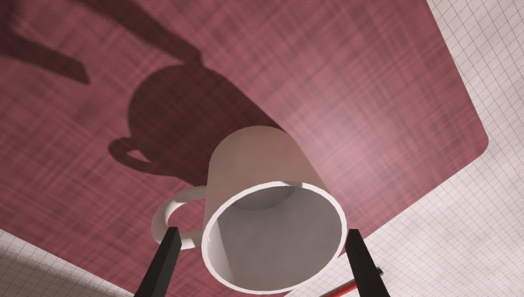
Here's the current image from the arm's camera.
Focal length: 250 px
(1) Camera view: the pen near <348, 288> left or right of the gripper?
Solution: right
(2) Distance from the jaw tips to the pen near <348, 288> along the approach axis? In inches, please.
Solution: 3.8
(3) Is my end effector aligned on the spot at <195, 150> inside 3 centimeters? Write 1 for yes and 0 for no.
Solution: 0
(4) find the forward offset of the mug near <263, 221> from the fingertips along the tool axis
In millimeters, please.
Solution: 82
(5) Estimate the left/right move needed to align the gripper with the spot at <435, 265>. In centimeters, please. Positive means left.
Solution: -21.8
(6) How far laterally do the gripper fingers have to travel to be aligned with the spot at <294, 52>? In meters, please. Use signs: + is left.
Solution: -0.022
